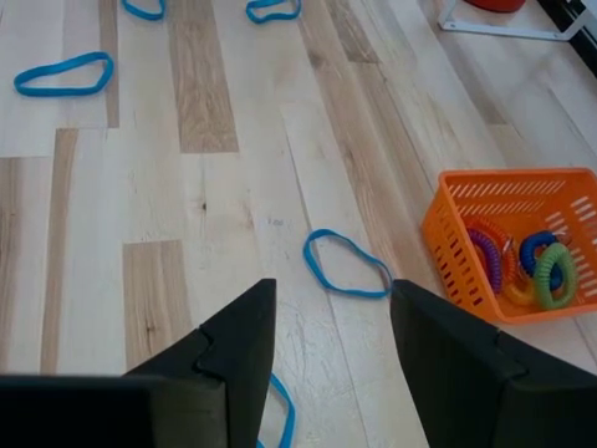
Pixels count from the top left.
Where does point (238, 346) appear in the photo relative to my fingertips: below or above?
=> below
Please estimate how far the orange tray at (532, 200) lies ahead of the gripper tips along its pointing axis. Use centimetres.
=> 23 cm
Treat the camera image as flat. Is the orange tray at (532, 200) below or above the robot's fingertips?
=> above
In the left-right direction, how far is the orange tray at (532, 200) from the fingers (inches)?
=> 7 in right
